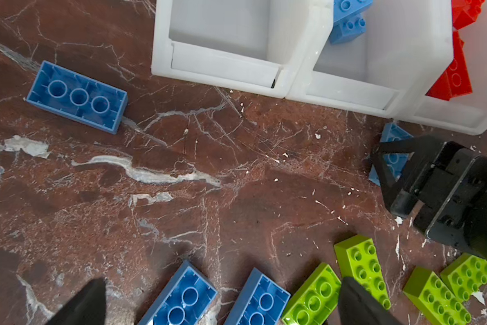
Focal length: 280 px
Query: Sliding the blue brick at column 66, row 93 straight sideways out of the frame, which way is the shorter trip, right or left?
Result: left
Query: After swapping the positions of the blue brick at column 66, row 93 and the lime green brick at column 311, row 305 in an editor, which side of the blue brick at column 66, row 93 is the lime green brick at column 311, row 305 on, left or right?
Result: left
